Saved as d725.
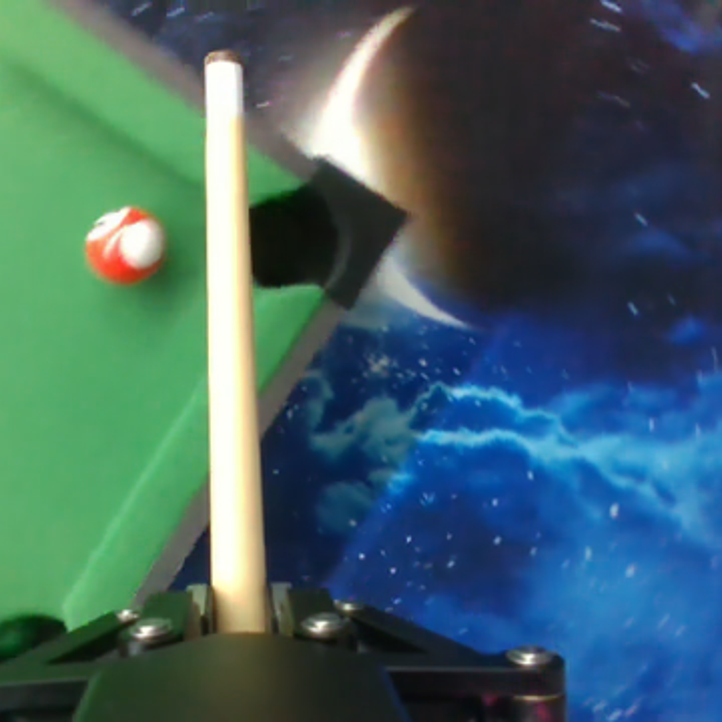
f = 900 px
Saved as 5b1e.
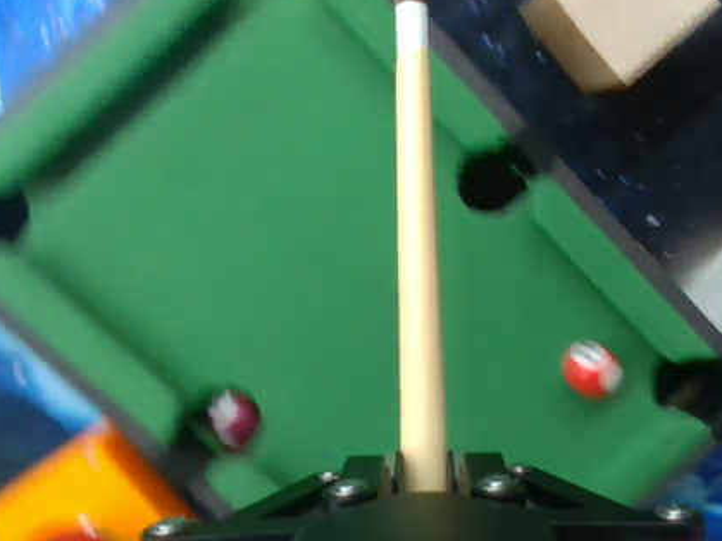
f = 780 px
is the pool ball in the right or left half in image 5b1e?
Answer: Right
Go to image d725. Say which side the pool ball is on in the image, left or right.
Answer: Left
